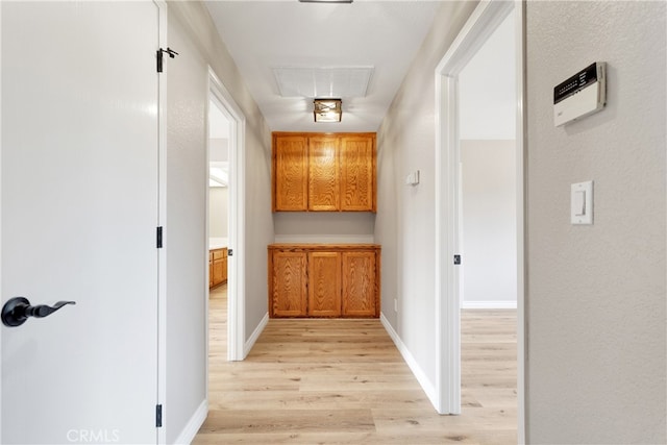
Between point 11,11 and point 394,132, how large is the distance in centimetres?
293

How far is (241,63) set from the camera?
258 cm

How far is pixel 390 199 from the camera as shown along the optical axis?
357cm

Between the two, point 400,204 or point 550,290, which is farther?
point 400,204

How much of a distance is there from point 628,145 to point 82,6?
1.57 meters

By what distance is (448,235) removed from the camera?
78.2 inches

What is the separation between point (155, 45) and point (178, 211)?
76 cm

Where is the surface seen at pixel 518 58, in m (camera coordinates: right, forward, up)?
(0.68, 1.18, 0.61)

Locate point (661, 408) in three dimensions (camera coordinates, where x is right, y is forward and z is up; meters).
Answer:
(0.71, 0.69, -0.40)

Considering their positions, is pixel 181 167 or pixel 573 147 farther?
pixel 181 167

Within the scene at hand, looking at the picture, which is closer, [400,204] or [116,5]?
[116,5]

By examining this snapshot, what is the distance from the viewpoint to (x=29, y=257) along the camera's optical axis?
0.82 meters

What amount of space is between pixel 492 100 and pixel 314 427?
3392 mm

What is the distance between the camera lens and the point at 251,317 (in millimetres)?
3186

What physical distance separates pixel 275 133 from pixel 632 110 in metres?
4.02

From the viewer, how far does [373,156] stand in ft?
14.6

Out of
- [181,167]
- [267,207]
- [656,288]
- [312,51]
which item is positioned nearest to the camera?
[656,288]

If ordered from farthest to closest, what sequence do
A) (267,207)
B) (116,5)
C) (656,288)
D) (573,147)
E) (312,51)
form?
1. (267,207)
2. (312,51)
3. (116,5)
4. (573,147)
5. (656,288)

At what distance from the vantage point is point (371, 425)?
188 cm

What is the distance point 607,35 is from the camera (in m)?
0.82

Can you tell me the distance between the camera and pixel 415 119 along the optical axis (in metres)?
2.53

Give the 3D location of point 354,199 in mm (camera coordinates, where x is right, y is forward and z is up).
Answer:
(299, 4469, 321)

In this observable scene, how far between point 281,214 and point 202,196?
110 inches
